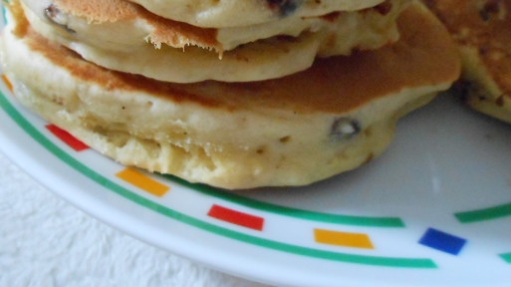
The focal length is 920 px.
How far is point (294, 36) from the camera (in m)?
0.19
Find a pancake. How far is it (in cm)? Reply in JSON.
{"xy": [235, 115], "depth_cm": 19.3}
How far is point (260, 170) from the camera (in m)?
0.19
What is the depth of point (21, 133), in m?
0.20
